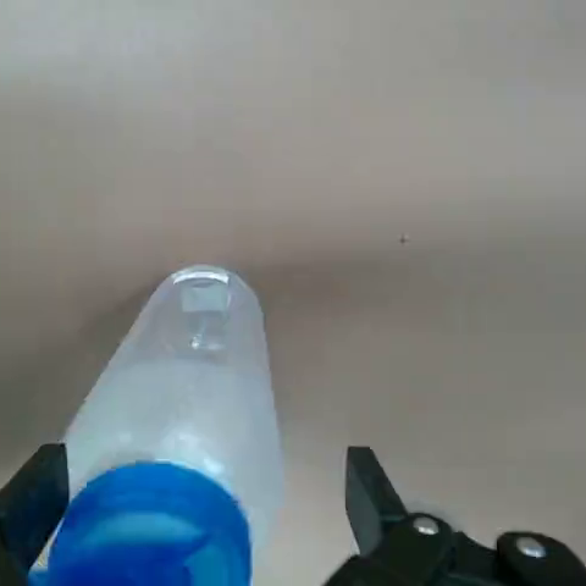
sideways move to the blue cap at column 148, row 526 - Left: 1.5 cm
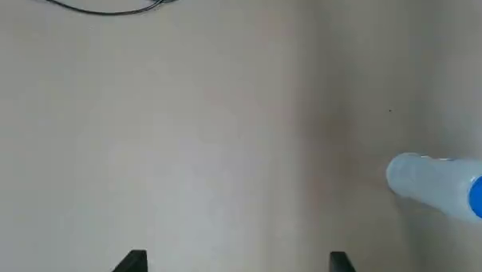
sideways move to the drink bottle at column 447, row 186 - Right: 27.0 cm
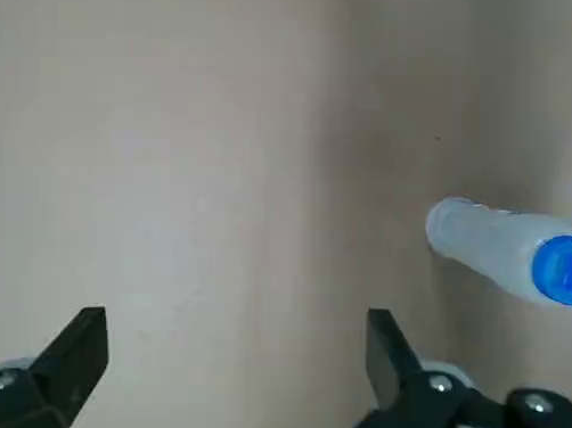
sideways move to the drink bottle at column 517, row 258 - Right: 25.4 cm
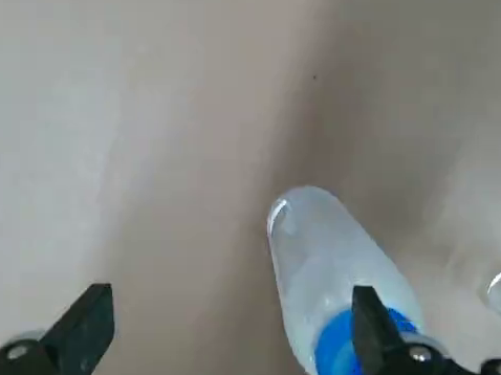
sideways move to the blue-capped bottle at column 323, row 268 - Right: 4.6 cm
